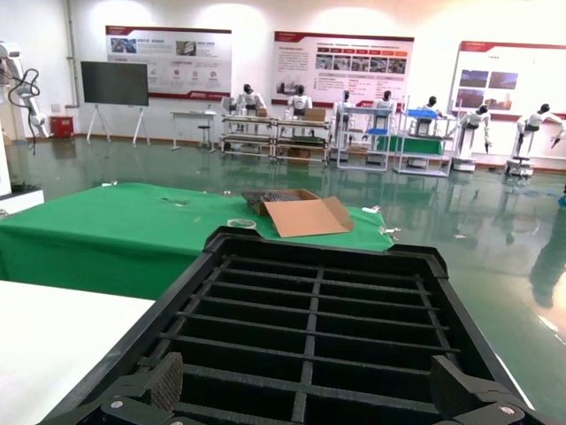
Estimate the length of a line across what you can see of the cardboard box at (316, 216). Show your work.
Real span ≈ 26.4 cm
Edges: (273, 220), (349, 214)
Apparent span = sqrt((349 - 273)^2 + (220 - 214)^2) = 76 px
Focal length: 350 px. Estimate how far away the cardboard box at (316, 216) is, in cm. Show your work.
Depth = focal length * real span / apparent span = 350 * 26.4 / 76 = 121.6 cm
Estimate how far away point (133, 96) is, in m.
6.796
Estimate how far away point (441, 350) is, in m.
0.327
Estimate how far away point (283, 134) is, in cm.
663.7
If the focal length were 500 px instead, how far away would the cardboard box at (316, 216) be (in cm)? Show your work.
Depth = focal length * real span / apparent span = 500 * 26.4 / 76 = 173.7 cm
